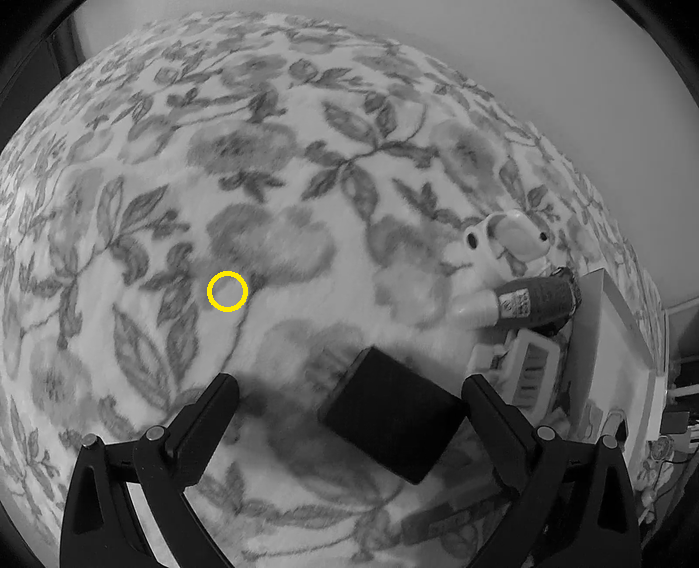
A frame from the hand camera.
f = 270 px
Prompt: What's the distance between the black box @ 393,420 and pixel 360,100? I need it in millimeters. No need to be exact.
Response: 189 millimetres

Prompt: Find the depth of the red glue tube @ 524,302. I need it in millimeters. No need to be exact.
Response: 110 millimetres

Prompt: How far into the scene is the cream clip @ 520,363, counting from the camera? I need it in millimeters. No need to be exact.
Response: 107 millimetres

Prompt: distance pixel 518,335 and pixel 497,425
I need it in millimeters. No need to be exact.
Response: 57 millimetres

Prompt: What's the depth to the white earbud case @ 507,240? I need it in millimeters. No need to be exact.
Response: 134 millimetres

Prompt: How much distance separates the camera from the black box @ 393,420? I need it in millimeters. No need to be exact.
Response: 94 millimetres

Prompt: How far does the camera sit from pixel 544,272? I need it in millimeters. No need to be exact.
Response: 140 millimetres

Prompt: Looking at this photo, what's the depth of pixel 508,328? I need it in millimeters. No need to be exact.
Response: 115 millimetres

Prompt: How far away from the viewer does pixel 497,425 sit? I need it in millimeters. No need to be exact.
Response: 75 millimetres

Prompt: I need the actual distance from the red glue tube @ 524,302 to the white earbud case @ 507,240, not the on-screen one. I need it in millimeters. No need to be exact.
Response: 44 millimetres

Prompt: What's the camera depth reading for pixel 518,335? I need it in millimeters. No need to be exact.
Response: 113 millimetres

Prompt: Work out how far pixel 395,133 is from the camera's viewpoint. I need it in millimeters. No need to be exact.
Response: 144 millimetres

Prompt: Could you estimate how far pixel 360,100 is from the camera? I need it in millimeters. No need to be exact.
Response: 145 millimetres

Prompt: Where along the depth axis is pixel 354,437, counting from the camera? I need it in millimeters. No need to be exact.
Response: 91 millimetres

